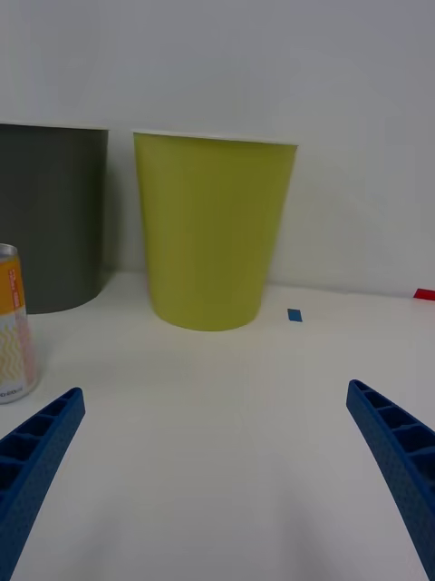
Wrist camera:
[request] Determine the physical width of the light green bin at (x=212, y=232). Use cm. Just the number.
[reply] 16.9
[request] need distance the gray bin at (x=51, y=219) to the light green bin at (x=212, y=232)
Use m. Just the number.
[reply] 0.193
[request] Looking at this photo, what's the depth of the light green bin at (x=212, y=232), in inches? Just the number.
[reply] 15.6
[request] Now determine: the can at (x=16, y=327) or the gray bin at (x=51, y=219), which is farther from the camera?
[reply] gray bin
